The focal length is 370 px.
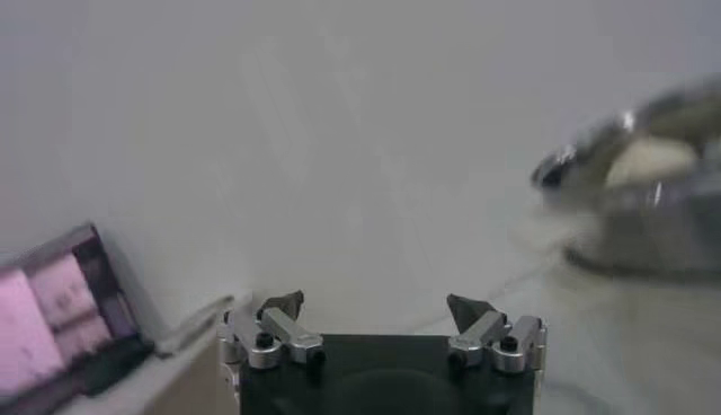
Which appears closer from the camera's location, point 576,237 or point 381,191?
point 576,237

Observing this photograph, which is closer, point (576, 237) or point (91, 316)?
point (576, 237)

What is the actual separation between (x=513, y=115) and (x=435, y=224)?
0.732 feet

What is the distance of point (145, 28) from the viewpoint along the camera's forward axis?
0.656 meters

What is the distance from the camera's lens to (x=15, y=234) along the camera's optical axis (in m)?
0.738

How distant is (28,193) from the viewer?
2.364 feet

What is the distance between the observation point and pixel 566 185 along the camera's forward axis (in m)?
0.394

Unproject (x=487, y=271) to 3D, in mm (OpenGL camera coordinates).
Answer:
(223, -111, -660)

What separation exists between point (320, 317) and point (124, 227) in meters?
0.421

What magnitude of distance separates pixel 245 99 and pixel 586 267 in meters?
0.583

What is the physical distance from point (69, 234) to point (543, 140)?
35.63 inches

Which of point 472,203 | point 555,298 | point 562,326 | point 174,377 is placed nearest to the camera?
point 174,377

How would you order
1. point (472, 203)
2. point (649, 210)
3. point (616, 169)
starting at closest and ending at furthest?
point (649, 210), point (616, 169), point (472, 203)

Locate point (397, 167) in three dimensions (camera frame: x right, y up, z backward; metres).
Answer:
(0.061, 0.072, -0.648)

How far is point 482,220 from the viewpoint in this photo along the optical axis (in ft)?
2.120

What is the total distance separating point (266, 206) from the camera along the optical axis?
68.4 centimetres

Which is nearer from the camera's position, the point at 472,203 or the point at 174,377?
the point at 174,377

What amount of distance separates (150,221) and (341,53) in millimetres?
480

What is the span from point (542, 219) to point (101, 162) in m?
0.765

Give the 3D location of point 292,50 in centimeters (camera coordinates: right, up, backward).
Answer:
(-12.0, 27.2, -63.5)

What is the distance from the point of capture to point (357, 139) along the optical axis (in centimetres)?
64.7

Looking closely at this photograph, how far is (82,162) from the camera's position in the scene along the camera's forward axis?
27.84 inches

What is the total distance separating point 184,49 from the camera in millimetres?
655
